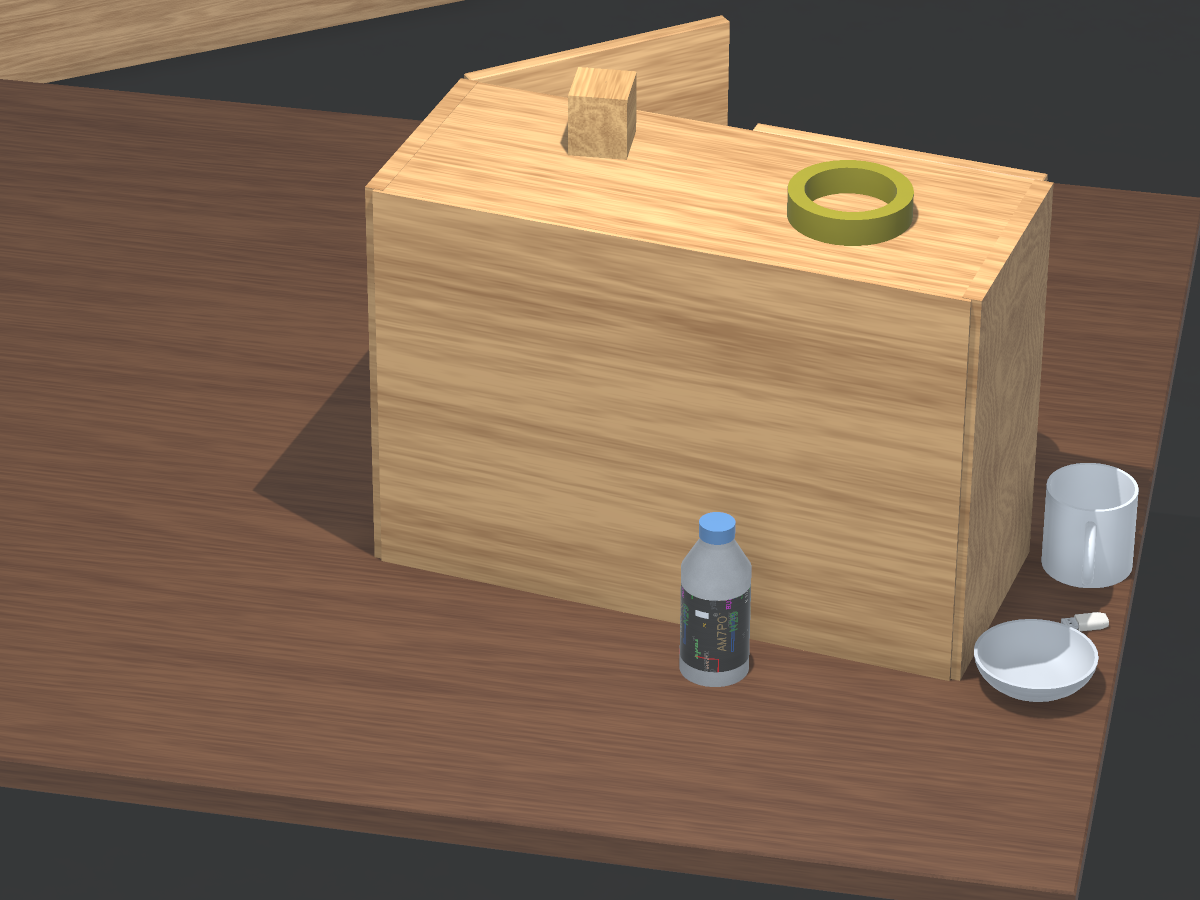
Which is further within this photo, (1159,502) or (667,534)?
(1159,502)

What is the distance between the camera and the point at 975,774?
11.889ft

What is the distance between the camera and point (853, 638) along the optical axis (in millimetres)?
3750

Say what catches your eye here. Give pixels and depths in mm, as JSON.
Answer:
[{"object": "bowl", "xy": [1035, 659], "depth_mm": 3756}]

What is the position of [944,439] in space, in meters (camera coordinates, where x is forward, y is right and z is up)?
(3.618, 0.279, 0.009)

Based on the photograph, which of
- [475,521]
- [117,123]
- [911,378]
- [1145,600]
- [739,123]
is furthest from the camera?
[739,123]

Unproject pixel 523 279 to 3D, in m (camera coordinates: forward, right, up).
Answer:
(3.687, -0.063, 0.141)

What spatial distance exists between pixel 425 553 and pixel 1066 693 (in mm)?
576

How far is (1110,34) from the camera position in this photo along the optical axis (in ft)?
21.342

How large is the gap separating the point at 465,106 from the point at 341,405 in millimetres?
400

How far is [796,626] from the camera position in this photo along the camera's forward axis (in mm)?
3765

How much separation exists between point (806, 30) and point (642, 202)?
287.2 centimetres

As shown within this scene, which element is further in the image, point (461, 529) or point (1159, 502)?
point (1159, 502)

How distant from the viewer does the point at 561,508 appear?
3791mm

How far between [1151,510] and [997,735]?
1.778 metres

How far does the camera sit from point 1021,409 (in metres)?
3.763

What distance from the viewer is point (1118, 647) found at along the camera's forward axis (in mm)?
3780

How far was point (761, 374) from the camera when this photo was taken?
3650 mm
